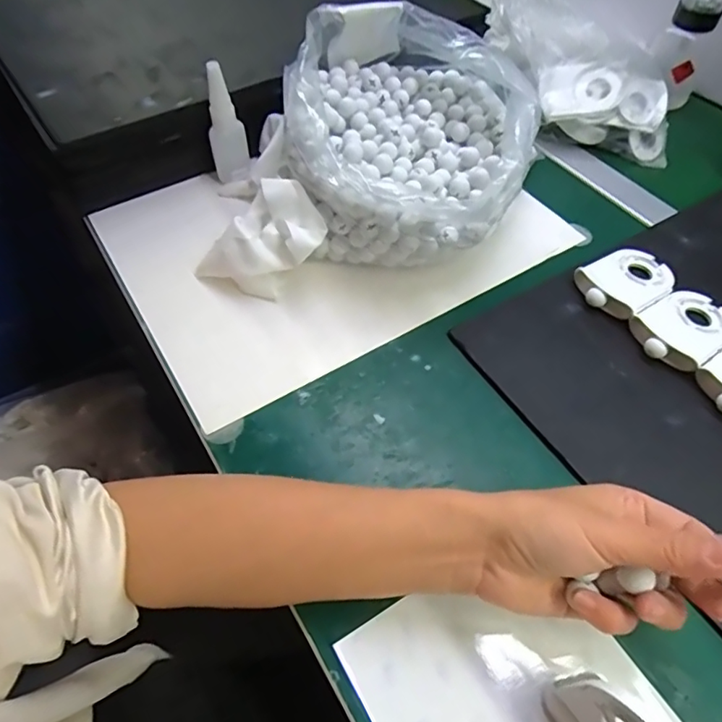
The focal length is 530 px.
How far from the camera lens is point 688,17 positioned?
0.57 m

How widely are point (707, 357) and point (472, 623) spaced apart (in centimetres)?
26.4

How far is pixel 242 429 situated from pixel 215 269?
5.67 inches

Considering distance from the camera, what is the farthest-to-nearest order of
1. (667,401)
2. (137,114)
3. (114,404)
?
(114,404)
(137,114)
(667,401)

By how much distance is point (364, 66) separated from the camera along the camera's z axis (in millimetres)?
512

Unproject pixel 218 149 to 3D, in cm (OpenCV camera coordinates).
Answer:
(-13.4, -20.0, 50.3)

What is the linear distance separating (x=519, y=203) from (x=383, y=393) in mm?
240

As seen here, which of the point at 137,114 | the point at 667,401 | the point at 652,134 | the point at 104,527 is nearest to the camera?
the point at 104,527

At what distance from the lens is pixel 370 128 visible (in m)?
0.47

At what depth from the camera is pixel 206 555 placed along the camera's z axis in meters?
0.28

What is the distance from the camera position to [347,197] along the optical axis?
399 millimetres

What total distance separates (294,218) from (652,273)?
304 mm

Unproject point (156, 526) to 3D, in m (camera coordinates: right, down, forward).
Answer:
(-0.112, 0.090, 0.291)

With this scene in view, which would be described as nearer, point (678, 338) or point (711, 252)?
point (678, 338)

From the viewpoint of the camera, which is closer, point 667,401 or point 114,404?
point 667,401

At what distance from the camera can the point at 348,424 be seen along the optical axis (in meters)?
0.38

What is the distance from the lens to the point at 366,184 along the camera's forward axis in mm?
379

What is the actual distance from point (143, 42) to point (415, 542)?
67.3 cm

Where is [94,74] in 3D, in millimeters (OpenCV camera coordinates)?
(-252, -271, 504)

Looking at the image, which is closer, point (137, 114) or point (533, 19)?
point (137, 114)

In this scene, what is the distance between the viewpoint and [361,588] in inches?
11.00

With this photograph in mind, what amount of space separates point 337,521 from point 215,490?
0.07m

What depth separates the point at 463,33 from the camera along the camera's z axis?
0.46 meters
